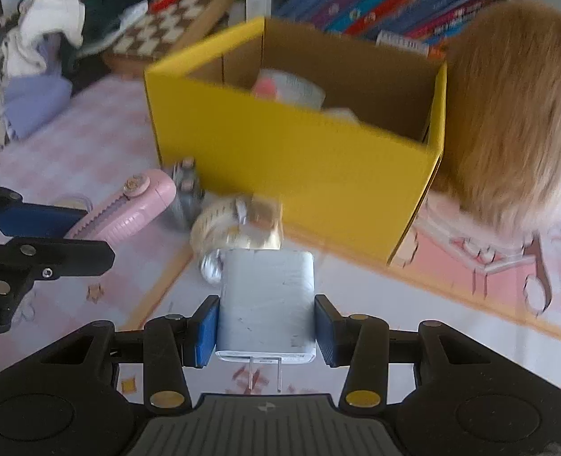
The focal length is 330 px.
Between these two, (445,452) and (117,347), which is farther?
(117,347)

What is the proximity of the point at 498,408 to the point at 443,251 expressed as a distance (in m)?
0.27

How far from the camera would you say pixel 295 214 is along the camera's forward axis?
0.28 metres

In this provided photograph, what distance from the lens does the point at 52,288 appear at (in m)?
0.23

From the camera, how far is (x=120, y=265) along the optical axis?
25.7cm

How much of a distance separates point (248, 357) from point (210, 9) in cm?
56.2

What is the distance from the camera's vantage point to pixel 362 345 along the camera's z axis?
0.08 m

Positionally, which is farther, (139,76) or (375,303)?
(139,76)

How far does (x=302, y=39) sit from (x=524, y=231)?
1.141 feet

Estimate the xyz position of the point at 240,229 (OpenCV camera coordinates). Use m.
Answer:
(-0.028, 0.001, 0.240)

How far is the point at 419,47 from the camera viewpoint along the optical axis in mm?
463

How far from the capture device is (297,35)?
1.213ft

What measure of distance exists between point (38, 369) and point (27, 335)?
0.22 meters

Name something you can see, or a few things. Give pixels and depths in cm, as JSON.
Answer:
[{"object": "white charger", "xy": [267, 303], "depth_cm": 12.7}]

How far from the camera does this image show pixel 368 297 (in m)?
0.26

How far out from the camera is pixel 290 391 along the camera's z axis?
0.21 meters

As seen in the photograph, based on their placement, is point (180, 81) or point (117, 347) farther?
point (180, 81)

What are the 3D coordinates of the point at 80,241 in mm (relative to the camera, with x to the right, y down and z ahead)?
(-87, 6, 127)
